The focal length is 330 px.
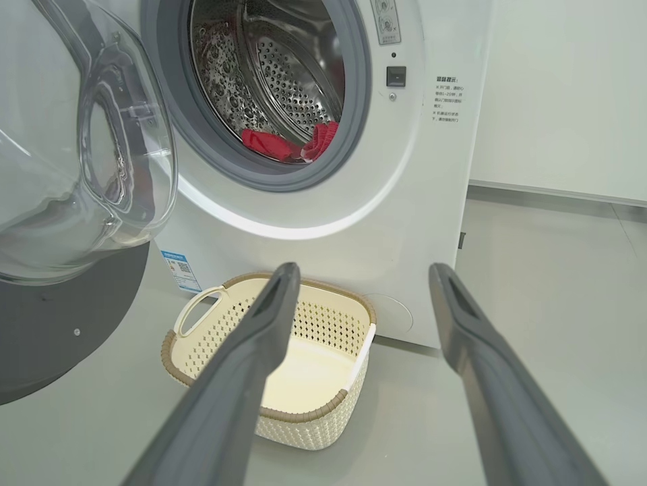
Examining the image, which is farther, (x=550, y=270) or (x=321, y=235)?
(x=550, y=270)

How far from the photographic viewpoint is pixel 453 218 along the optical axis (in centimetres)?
42.5

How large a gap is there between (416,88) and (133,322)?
0.73 m

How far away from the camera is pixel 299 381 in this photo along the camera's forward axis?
56.9cm

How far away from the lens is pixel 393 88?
15.31 inches

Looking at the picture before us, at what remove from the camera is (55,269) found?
30.8 cm

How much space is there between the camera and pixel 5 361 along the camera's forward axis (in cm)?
25.8

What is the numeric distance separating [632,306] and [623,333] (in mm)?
94

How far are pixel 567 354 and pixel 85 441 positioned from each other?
850mm

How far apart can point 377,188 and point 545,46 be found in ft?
2.21

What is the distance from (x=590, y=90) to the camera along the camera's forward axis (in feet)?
2.50

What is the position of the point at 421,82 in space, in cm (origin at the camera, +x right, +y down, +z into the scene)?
(10.8, -17.7, 36.6)

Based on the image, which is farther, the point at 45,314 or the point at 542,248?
the point at 542,248

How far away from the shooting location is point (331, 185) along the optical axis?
0.49 meters

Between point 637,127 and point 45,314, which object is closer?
point 45,314

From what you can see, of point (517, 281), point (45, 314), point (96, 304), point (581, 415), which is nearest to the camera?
point (45, 314)

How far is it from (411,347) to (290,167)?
0.40 meters

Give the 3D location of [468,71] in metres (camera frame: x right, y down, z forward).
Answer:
(0.150, -0.177, 0.339)

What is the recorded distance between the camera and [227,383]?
6.9 centimetres

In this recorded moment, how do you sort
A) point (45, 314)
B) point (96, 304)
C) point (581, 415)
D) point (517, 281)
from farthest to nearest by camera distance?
point (517, 281)
point (581, 415)
point (96, 304)
point (45, 314)

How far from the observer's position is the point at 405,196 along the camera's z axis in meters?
0.43

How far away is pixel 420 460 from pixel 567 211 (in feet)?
3.00

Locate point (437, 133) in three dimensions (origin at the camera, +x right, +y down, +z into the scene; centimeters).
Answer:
(13.2, -12.6, 37.9)
